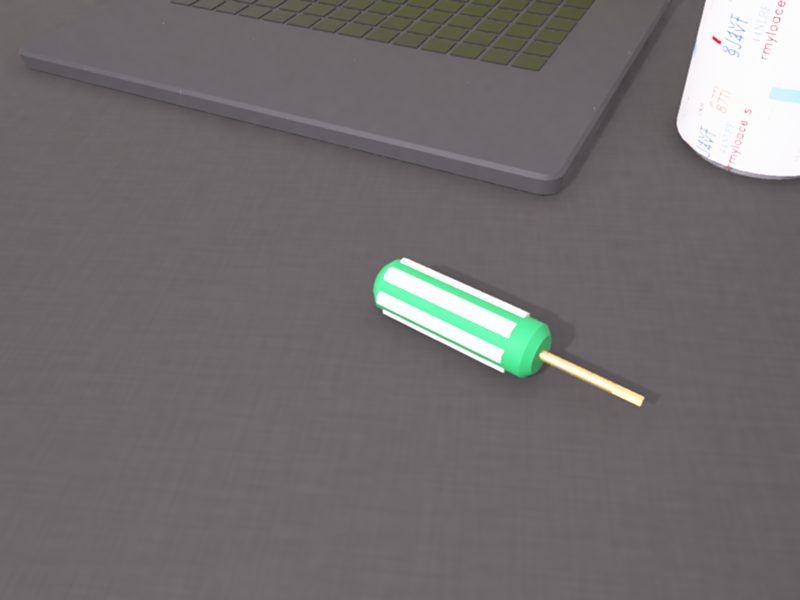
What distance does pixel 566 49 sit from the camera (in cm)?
43.9

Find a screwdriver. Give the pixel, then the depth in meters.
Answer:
(475,323), 0.264 meters

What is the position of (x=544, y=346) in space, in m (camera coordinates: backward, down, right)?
(-0.262, 0.016, 0.051)

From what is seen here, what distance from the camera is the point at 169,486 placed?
241 mm

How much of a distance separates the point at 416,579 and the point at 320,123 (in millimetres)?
247

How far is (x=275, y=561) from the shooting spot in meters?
0.221

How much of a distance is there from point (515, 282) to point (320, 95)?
17.0 cm

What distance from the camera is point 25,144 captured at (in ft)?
1.319

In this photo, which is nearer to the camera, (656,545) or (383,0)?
(656,545)

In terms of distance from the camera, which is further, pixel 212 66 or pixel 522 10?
pixel 522 10

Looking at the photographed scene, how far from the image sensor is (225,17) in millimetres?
490

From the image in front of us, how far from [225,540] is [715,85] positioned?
0.935 feet

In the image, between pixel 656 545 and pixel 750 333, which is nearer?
pixel 656 545

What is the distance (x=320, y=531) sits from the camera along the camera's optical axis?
227mm

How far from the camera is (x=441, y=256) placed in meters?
0.322

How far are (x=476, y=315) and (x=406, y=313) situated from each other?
0.093ft

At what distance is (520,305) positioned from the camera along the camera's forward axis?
0.298 m

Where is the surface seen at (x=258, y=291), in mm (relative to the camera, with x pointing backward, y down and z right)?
(-309, -4, -58)
